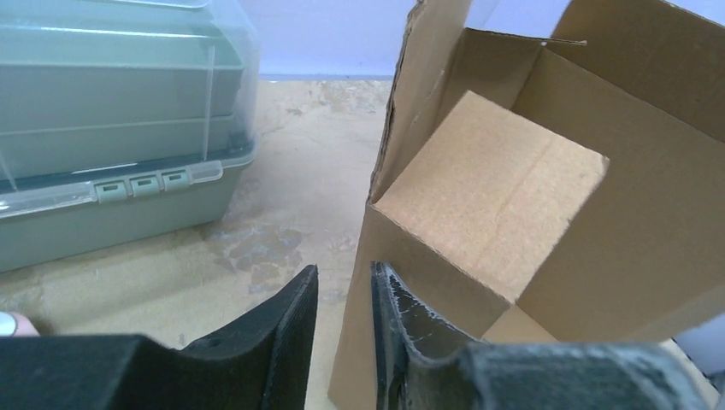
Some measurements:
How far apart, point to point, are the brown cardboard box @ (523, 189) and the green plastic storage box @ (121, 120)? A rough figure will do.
My estimate is 24 cm.
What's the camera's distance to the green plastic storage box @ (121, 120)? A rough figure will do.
About 23 cm from the camera.
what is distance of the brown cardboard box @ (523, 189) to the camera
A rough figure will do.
The depth is 14 cm.
